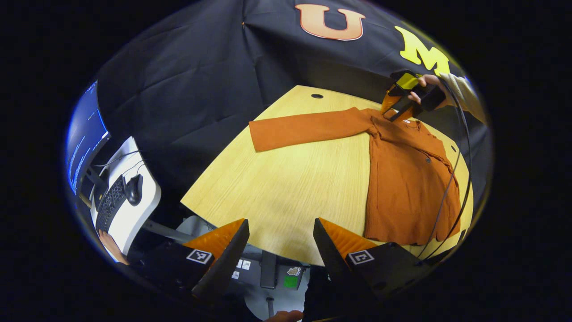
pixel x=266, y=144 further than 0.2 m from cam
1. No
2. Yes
2
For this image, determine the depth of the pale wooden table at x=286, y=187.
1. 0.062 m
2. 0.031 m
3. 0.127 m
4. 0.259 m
4
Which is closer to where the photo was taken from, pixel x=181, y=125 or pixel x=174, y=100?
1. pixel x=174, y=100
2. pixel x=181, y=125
1
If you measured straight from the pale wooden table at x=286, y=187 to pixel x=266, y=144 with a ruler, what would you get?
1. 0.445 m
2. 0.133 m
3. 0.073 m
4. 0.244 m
2
